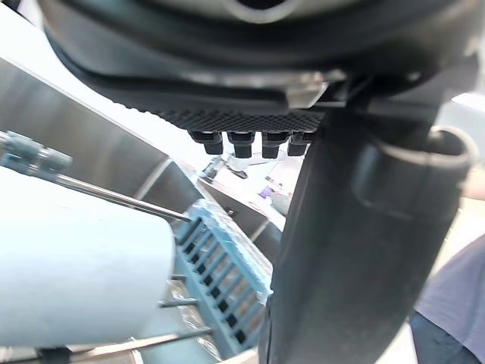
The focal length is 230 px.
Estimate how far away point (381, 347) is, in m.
0.05
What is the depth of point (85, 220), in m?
0.11
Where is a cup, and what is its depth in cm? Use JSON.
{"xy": [76, 257], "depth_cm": 10.0}
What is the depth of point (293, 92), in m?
0.05
